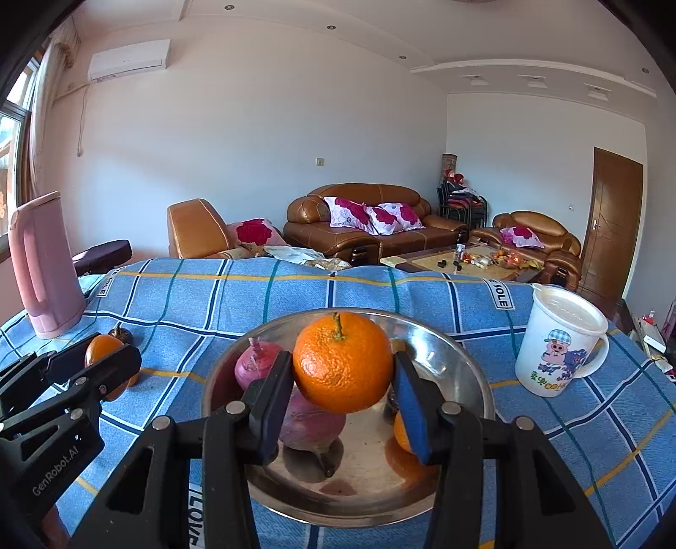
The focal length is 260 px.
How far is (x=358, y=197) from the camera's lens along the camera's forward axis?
9.138 ft

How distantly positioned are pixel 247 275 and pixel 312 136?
2.722 meters

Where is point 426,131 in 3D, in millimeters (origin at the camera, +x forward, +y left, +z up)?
(3422, -1367, 2548)

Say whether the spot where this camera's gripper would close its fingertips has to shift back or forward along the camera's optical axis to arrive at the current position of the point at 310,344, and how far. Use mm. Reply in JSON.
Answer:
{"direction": "back", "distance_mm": 21}

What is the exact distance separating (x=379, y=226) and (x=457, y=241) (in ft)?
4.323

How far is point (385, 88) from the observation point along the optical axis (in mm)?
2731

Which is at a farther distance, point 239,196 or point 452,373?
point 239,196

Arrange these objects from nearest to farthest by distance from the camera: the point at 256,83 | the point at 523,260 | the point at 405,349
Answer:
1. the point at 405,349
2. the point at 523,260
3. the point at 256,83

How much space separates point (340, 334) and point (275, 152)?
2717 millimetres

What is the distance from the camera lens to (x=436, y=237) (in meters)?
2.762

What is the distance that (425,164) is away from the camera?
363.6cm

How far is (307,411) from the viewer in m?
0.151

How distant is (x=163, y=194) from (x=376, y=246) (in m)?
2.015

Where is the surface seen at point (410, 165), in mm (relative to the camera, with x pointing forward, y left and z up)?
(3444, -1039, 1868)

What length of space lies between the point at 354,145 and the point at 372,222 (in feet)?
3.875

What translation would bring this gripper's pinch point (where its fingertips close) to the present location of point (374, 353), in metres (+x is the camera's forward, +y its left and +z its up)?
(-0.025, -0.013, 0.011)

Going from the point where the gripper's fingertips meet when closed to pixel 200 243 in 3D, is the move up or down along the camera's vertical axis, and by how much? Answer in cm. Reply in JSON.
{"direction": "up", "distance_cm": 26.5}

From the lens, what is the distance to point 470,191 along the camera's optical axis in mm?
3366

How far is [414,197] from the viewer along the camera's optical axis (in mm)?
3328

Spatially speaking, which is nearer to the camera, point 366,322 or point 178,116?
point 366,322

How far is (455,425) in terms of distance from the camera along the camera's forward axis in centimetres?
6.6

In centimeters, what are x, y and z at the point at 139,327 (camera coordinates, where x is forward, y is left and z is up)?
(28.1, 28.2, -5.2)

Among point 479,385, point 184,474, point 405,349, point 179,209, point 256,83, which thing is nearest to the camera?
point 184,474

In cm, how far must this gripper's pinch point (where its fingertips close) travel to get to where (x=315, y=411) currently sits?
4.9

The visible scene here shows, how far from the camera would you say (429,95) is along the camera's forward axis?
3.182 metres

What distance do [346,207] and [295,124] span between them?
1109 mm
